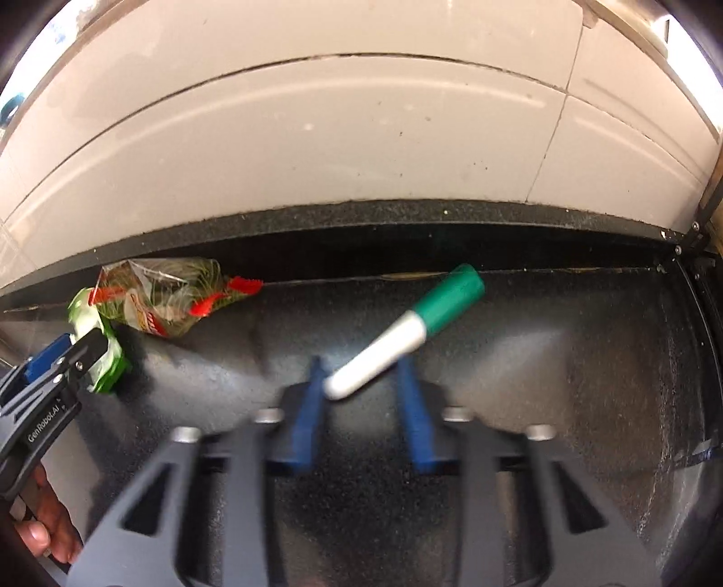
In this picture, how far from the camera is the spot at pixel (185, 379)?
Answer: Close to 4.9 in.
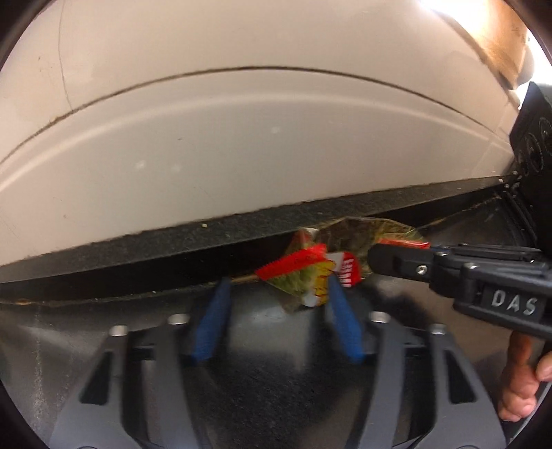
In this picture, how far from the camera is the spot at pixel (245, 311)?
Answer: Close to 4.8 in.
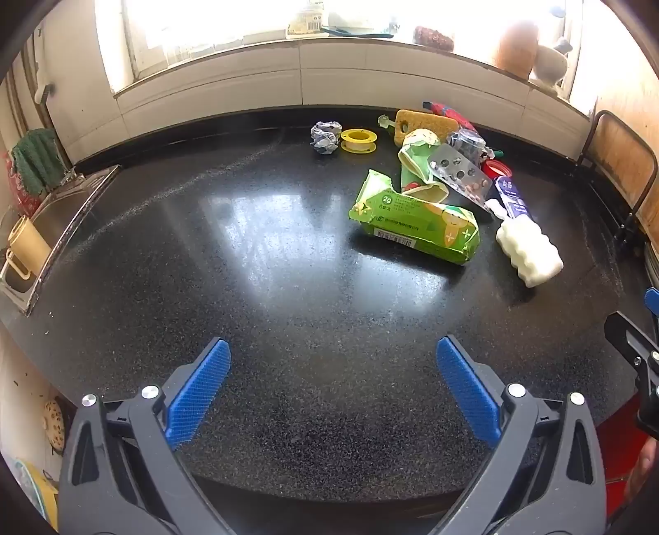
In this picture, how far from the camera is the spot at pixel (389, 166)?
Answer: Close to 12.9 in.
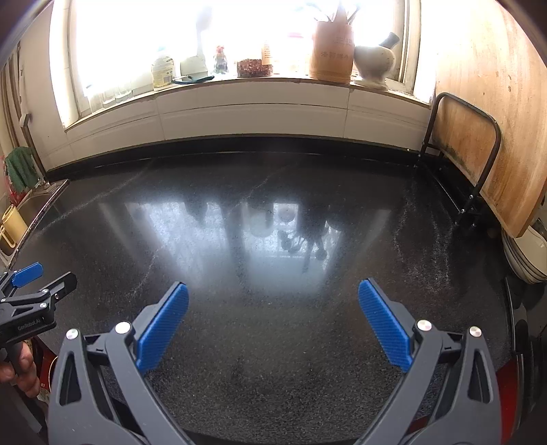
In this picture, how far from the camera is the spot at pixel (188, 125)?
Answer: Close to 17.2 in.
